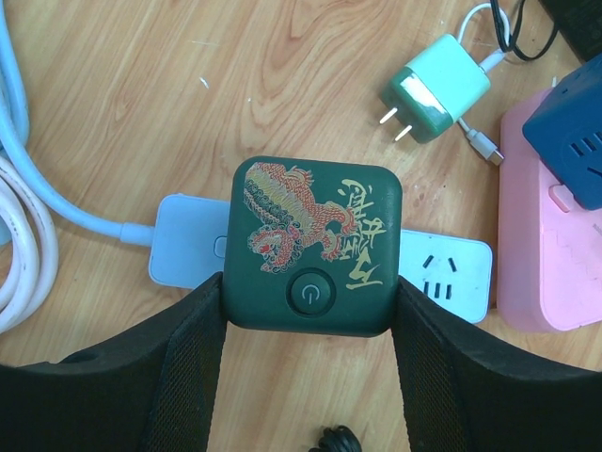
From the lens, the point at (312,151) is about 23 centimetres away.
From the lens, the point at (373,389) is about 23 centimetres away.
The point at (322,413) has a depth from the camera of 22 centimetres.
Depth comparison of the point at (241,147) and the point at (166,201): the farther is the point at (241,147).
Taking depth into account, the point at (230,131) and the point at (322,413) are 16 centimetres apart.
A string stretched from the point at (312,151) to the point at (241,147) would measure 4 centimetres.
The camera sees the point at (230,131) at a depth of 23 centimetres.
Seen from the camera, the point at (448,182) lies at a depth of 24 centimetres.
